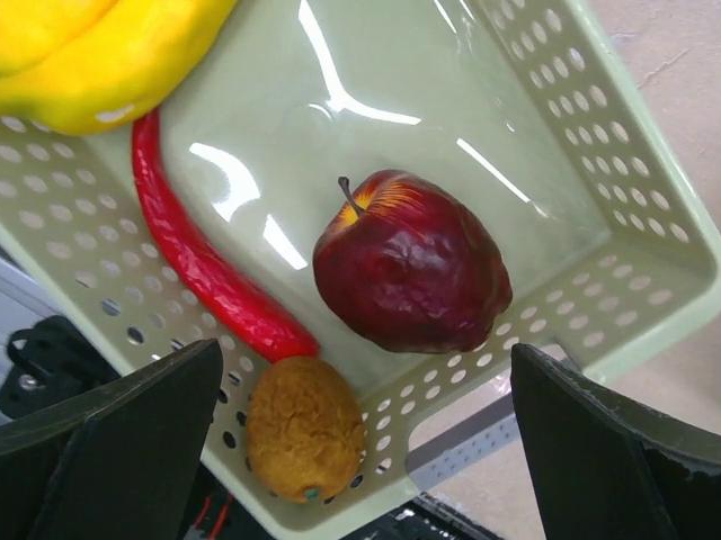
Query: which is nearer, the basket at pixel column 625, row 180 or pixel column 710, row 387
Result: basket at pixel column 625, row 180
Query: which is nearer, pixel column 374, row 323 or pixel column 116, row 185
Result: pixel column 374, row 323
Query: which is nearer, pixel column 481, row 123 or pixel column 701, row 446
Result: pixel column 701, row 446
Query: Pixel column 679, row 147 — depth in millimetres? Digits only.
Result: 230
Query: Let me know the depth of pixel column 88, row 273. (in millimetres) Digits only.
Result: 204
Query: What distance separates the basket at pixel column 625, row 180 from pixel column 701, row 446 in millimetres? Digits only.
Result: 143
